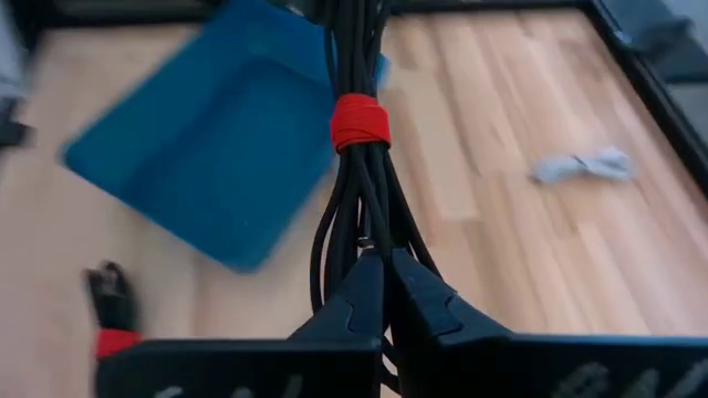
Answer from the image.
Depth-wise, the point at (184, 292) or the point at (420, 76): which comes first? Of the point at (420, 76) and the point at (184, 292), the one nearer the lens is the point at (184, 292).
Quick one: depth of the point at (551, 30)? The estimated depth of the point at (551, 30) from the camera is 19.5 inches.
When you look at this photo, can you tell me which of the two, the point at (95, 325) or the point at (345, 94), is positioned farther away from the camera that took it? Between the point at (345, 94) and the point at (95, 325), the one that lies farther from the camera is the point at (95, 325).
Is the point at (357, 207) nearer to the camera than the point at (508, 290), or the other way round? Between the point at (508, 290) and the point at (357, 207), the one more in the foreground is the point at (357, 207).
